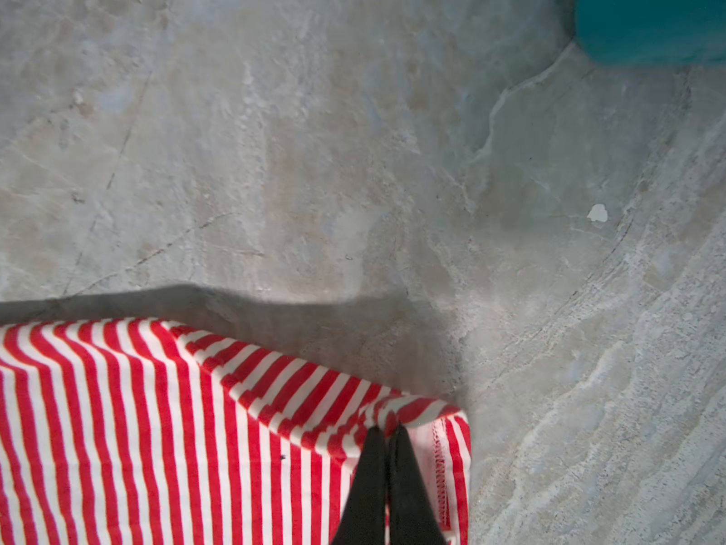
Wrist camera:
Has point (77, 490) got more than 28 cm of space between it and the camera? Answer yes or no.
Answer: no
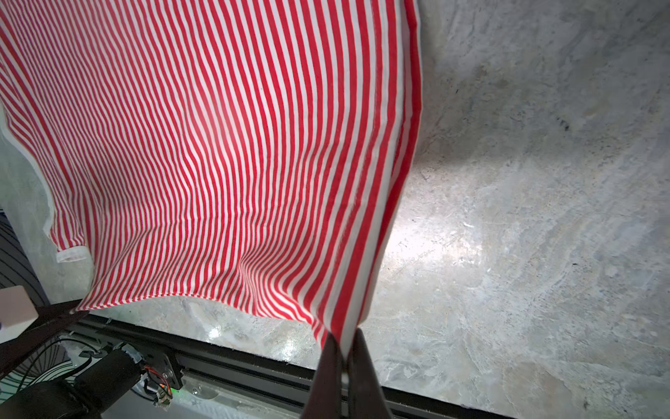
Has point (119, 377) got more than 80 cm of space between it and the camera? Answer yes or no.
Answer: no
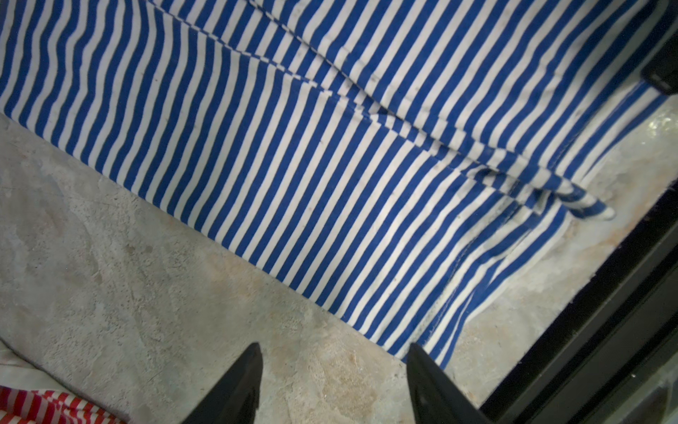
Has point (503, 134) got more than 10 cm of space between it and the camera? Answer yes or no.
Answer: yes
